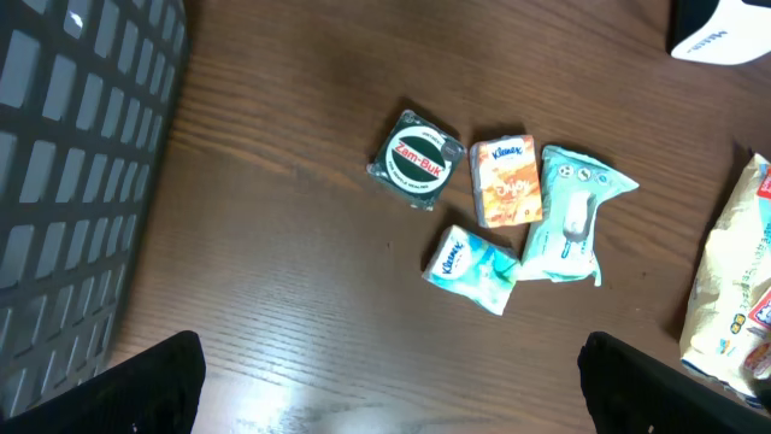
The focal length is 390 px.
Q1. Please estimate the fingertips' distance from the orange Kleenex pack at pixel (504, 168). Answer in cm. Roughly is fine. Just the number.
A1. 26

Q2. Determine the lateral and vertical displacement of the end effector required to align it with the grey lattice basket at pixel (92, 52) in the gripper's own frame. Answer in cm. Roughly is fine. Just the number. Count right and up as positive.
A2. [-13, 6]

Q3. Does the small teal Kleenex pack at pixel (472, 269) appear on the right-hand side relative to the gripper? (yes/no)
A3. yes

Q4. How far does the hand have to reach forward to get level with the small teal Kleenex pack at pixel (472, 269) in cm? Roughly is fine. Just the number.
A4. 20

Q5. Is the long teal pack at pixel (582, 182) left or right of the robot hand?
A5. right

